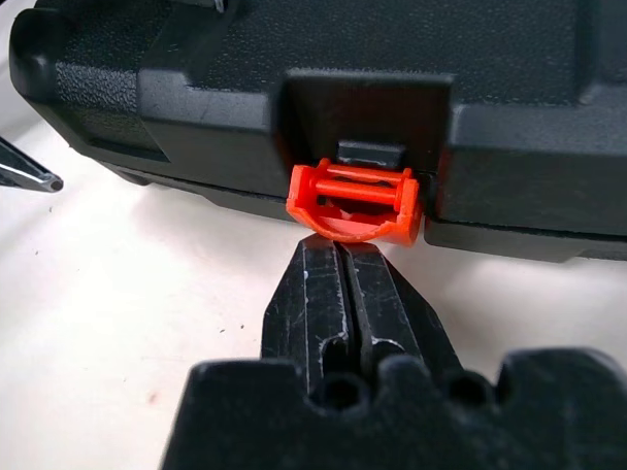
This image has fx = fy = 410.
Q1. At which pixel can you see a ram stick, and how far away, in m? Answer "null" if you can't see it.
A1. null

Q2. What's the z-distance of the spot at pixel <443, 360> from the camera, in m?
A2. 0.065m.

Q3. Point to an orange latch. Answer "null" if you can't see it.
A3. <356, 201>

